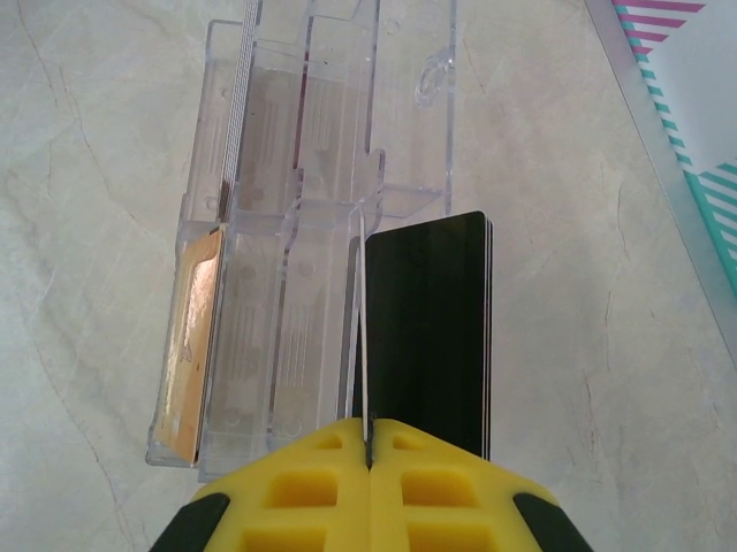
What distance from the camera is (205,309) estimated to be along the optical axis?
0.17 metres

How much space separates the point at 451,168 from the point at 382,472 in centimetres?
20.8

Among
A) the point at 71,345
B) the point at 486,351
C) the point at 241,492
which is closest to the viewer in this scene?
the point at 241,492

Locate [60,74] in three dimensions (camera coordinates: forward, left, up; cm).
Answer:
(22.5, 15.2, 10.2)

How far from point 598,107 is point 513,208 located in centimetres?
9.0

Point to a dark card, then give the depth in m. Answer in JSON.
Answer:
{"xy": [424, 329], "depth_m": 0.131}

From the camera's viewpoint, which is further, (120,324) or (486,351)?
(120,324)

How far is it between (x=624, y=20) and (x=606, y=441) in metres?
0.27

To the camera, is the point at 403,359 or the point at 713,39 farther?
the point at 713,39

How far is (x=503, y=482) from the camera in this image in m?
0.07

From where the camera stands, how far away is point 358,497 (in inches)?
2.45

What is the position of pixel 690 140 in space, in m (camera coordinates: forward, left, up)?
(0.281, -0.205, 0.086)

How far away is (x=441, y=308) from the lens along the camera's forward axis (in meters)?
0.13

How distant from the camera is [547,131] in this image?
26.4 cm

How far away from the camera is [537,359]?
0.24 metres

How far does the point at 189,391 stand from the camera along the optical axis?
0.17 metres

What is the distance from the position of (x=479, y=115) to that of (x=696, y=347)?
181mm

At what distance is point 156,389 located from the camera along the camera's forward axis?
20.7 centimetres
